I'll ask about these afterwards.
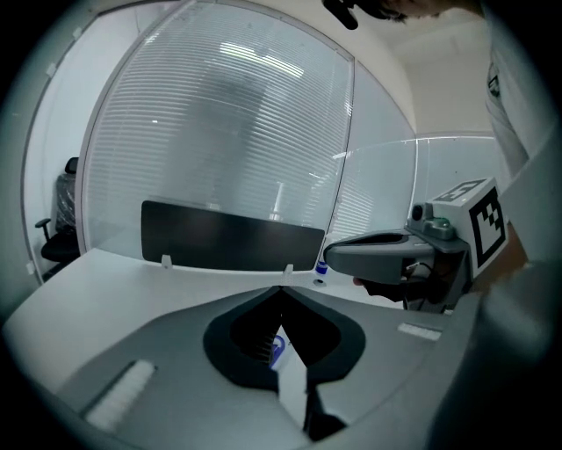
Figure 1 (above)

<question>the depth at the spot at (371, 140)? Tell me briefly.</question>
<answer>Roughly 70.1 cm.</answer>
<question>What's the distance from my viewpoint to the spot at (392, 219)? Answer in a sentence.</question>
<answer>It's about 100.0 cm away.</answer>
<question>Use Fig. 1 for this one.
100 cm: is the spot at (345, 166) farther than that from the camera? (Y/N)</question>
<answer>N</answer>
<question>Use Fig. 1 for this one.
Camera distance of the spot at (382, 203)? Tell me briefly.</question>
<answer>87.9 cm from the camera.</answer>
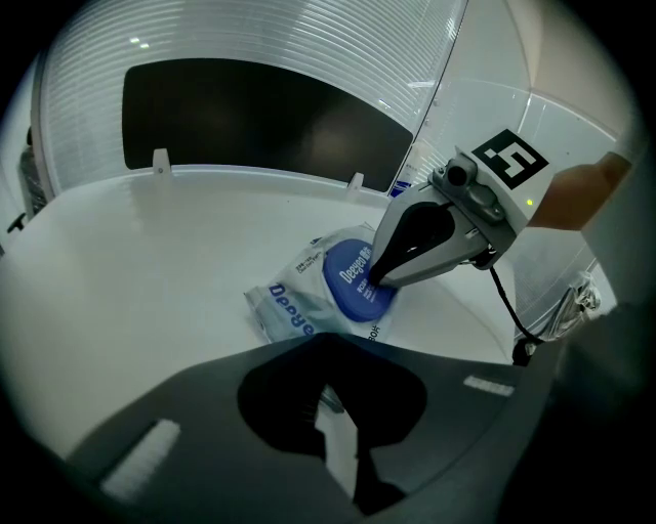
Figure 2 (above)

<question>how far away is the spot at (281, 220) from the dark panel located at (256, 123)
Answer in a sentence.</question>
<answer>I'd say 25.2 cm.</answer>
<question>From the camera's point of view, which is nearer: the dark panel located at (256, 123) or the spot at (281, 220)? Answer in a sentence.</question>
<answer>That's the spot at (281, 220).</answer>
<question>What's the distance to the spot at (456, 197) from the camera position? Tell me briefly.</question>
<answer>11.5 cm, roughly.</answer>
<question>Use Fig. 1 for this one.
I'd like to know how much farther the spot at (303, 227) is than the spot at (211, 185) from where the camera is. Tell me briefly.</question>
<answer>by 14.4 cm</answer>
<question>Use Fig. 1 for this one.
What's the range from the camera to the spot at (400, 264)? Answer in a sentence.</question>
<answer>It's 8.2 cm away.</answer>
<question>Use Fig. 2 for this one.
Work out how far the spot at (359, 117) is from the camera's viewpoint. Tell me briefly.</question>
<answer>Maybe 30.9 cm.</answer>
